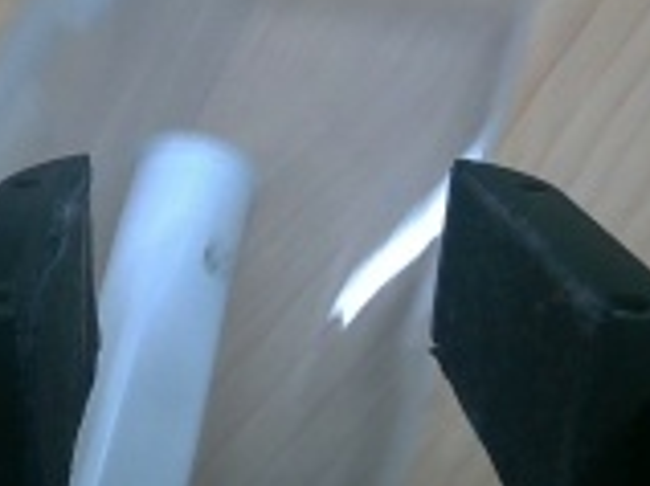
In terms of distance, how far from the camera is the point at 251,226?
0.19m

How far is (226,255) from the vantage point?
179 millimetres

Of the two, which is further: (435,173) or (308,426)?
(435,173)

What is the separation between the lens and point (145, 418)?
0.501ft

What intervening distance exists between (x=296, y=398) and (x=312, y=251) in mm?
32

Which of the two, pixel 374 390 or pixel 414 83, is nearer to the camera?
pixel 374 390

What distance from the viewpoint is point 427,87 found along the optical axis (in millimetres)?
205

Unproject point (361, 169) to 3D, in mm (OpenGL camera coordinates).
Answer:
(7, 16, -195)

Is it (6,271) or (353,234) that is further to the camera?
(353,234)

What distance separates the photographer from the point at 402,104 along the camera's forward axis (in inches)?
7.99

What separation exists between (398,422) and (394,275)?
30 mm

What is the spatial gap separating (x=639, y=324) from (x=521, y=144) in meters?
0.12

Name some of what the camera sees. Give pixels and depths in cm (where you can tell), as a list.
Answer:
- clear plastic box (304, 100)
- white tube (149, 390): 15.5 cm

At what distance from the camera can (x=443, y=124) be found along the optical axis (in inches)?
7.82

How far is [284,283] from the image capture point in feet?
0.60

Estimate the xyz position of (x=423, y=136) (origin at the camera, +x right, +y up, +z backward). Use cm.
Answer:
(2.1, 2.3, -19.8)

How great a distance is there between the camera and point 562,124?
196 mm

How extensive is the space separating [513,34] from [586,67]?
0.061 feet
